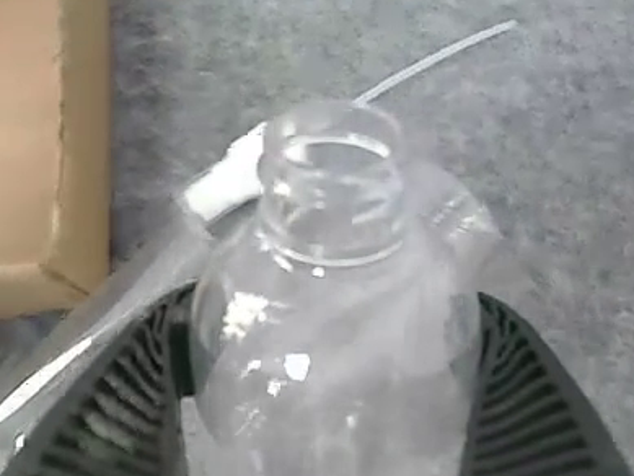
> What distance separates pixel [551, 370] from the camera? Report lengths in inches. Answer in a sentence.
From the lens, pixel [551, 370] is about 4.2 inches away.
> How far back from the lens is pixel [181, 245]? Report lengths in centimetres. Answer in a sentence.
Looking through the camera, pixel [181, 245] is about 26.7 centimetres away.
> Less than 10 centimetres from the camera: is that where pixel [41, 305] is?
No.
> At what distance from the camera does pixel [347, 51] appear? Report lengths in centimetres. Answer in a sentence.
From the lens, pixel [347, 51] is about 27.9 centimetres away.
